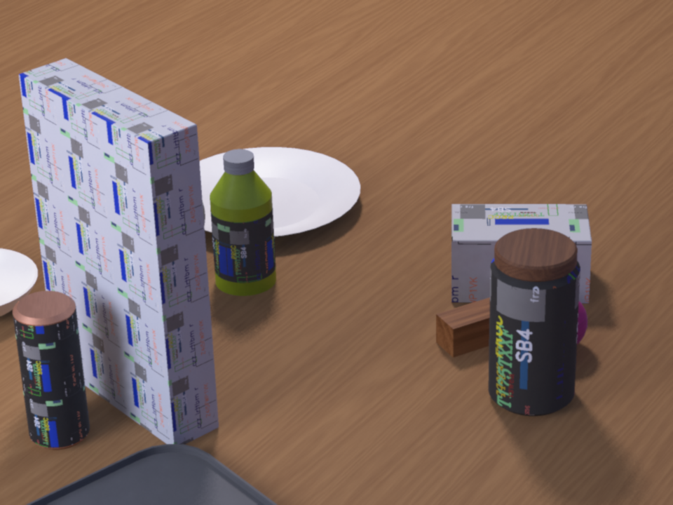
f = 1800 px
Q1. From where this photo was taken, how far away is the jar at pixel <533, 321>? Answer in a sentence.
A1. The z-distance from the camera to the jar at pixel <533, 321> is 1.53 metres.

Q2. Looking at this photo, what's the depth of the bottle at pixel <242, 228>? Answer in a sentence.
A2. The bottle at pixel <242, 228> is at a depth of 1.74 metres.

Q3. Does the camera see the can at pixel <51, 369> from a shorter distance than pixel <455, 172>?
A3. yes

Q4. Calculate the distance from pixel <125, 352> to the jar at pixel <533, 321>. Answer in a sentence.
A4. Between pixel <125, 352> and the jar at pixel <533, 321>, the distance is 0.35 metres.

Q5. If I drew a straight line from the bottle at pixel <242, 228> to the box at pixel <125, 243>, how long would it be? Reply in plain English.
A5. Straight-line distance, the bottle at pixel <242, 228> to the box at pixel <125, 243>: 0.26 metres.

